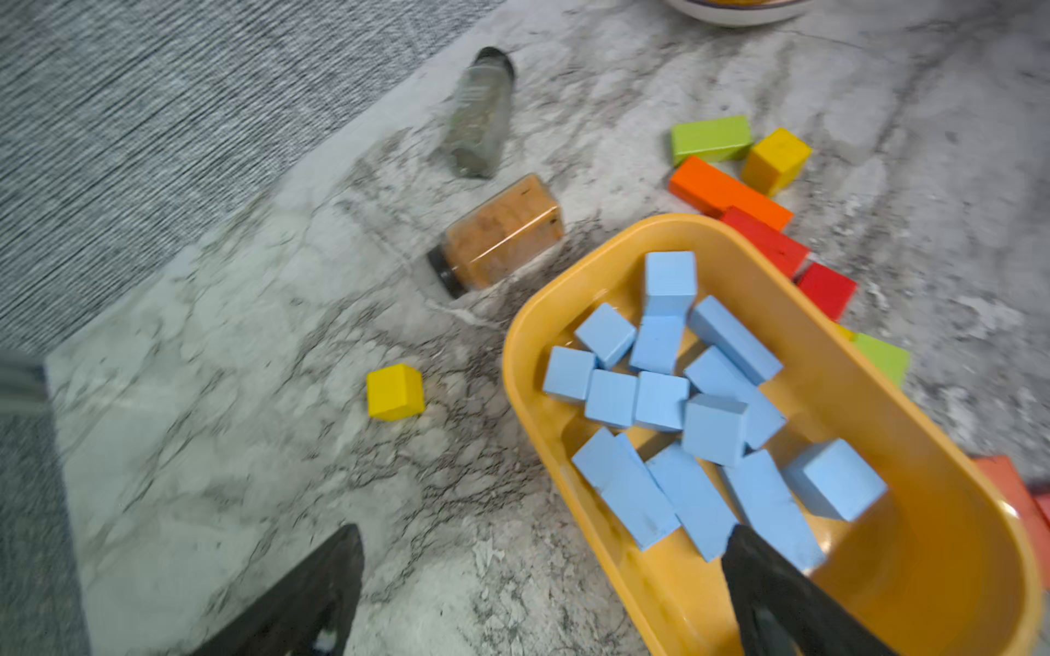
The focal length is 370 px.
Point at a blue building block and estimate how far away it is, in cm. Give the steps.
Location: (682, 397)
Opposite edges: (636, 398), (683, 406)
Size in pixels = sqrt((683 - 636)^2 + (406 - 398)^2) = 48 px
Actual size ≈ 2.8 cm
Distance from the camera = focal length * actual size / size in pixels = 370 * 2.8 / 48 = 21.6 cm
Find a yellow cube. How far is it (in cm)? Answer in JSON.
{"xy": [395, 392], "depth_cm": 25.9}
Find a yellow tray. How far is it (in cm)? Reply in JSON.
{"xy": [936, 567], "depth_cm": 18.1}
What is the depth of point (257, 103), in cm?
37.9
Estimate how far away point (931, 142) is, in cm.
27.9
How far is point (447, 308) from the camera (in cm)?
30.6
